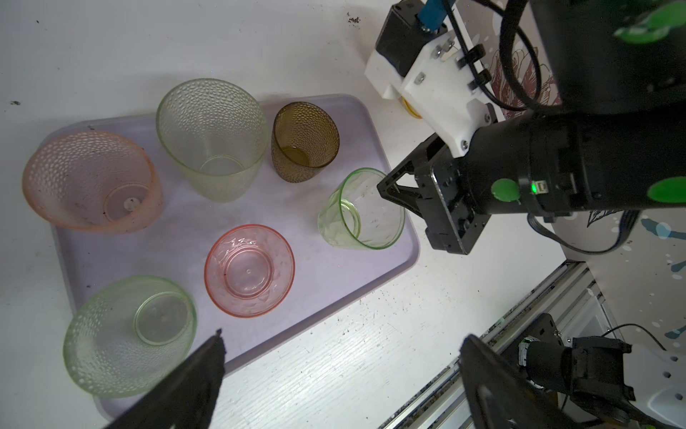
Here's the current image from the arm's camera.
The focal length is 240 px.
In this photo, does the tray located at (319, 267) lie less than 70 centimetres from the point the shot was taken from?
yes
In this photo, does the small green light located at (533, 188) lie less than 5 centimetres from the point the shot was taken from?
no
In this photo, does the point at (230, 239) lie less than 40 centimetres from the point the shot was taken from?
yes
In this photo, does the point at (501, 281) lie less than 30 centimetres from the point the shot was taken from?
no
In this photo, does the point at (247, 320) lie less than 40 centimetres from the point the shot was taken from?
yes
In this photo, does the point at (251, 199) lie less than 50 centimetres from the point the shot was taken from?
yes
